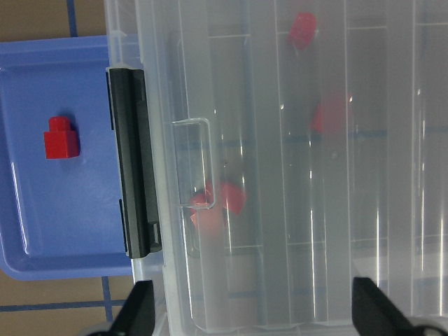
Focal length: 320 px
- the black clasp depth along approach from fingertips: 5.1 inches
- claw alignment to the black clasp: Left 3.7 inches, then up 2.0 inches
